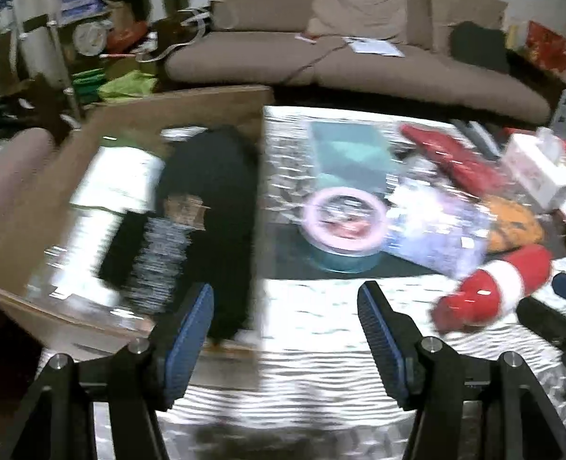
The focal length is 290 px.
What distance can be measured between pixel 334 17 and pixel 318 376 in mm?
1500

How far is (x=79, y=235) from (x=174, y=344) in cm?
28.4

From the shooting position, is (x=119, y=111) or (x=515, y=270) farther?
(x=119, y=111)

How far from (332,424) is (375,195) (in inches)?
13.15

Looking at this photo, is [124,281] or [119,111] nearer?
[124,281]

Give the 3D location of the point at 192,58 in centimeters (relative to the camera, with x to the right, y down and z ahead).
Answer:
(-36.8, -68.3, 99.1)

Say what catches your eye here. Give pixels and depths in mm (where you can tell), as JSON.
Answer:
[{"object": "white tissue box", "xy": [539, 166]}, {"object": "cardboard box", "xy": [26, 208]}, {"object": "pink-rimmed round tin", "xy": [342, 223], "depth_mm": 353}, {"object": "brown sofa", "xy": [335, 52], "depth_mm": 987}, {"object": "teal packet", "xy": [349, 151], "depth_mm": 520}, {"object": "white packet", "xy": [121, 180], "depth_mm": 335}]

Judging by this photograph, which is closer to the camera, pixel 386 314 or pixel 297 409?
pixel 386 314

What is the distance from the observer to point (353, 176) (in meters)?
0.474

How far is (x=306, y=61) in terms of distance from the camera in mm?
976

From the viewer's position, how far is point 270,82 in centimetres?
102.0

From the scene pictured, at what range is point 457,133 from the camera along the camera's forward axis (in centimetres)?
60.8

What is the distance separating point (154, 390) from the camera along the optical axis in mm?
62

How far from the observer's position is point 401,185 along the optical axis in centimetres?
38.6

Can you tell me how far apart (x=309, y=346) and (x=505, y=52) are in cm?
180.5

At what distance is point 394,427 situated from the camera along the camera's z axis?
0.232 metres

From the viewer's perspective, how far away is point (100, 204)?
0.303 metres

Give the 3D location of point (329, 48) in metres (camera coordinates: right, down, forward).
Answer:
(0.191, -0.744, 1.029)
